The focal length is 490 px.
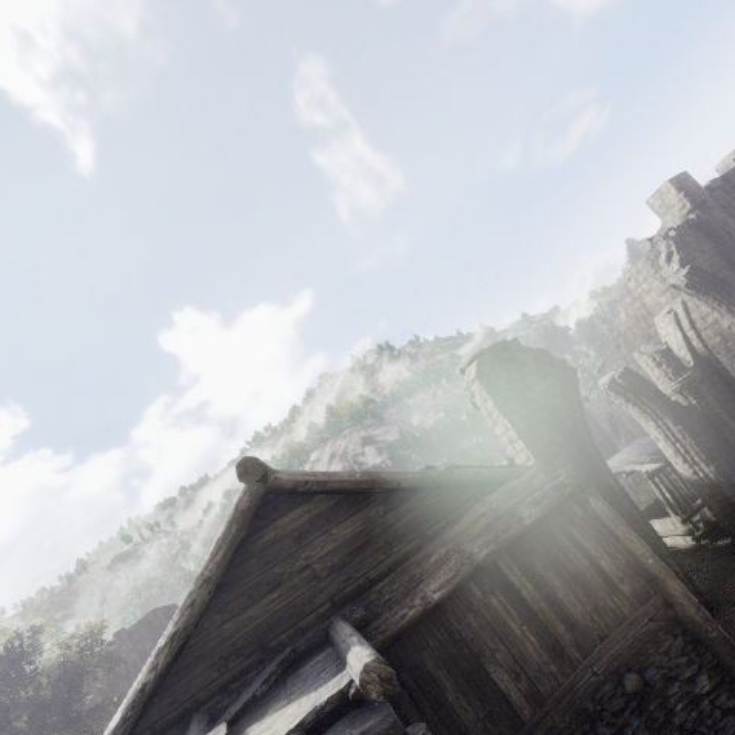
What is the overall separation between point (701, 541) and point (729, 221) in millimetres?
12987

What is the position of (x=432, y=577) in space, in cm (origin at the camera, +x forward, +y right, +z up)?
(782, 107, -345)

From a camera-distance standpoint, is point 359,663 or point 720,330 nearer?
point 359,663

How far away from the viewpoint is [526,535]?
828cm

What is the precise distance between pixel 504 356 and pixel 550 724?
335 inches

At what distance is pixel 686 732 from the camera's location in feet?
23.5

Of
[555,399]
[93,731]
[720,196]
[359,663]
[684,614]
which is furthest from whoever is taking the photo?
[720,196]

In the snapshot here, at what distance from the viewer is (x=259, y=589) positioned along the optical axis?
7514mm

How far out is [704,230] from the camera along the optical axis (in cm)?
1978

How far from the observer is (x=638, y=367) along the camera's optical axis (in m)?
26.0

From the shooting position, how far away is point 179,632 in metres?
7.03

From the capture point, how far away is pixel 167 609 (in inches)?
2362

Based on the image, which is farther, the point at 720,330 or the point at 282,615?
the point at 720,330

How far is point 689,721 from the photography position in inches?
285

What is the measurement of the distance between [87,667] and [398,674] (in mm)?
19286

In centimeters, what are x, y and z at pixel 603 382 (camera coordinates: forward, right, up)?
(1469, 712, -53)

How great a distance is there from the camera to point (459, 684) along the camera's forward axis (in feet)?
23.7

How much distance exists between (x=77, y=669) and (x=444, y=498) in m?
19.9

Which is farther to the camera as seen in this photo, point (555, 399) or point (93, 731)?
point (93, 731)

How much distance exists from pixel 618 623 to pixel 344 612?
14.8ft

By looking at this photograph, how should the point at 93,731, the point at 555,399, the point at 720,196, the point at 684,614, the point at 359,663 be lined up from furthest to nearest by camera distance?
the point at 720,196 → the point at 93,731 → the point at 555,399 → the point at 684,614 → the point at 359,663

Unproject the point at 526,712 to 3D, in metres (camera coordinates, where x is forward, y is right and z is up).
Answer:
(7.04, 2.39, -5.21)

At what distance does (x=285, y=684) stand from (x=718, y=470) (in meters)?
13.5
